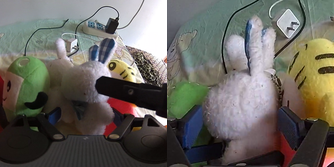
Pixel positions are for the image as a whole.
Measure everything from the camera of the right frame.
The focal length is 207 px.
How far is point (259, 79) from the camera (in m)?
0.156
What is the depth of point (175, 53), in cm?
64.4
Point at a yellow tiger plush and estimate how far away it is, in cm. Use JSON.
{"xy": [328, 84], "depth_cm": 13.1}
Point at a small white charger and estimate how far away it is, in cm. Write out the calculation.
Pixel: (288, 23)
Edges: (277, 13), (296, 30)
Apparent span = sqrt((296 - 277)^2 + (30 - 13)^2) = 25 px
Physical span: about 4.3 cm
Depth = focal length * physical span / apparent span = 207 * 4.3 / 25 = 35.6 cm
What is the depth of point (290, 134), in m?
0.103
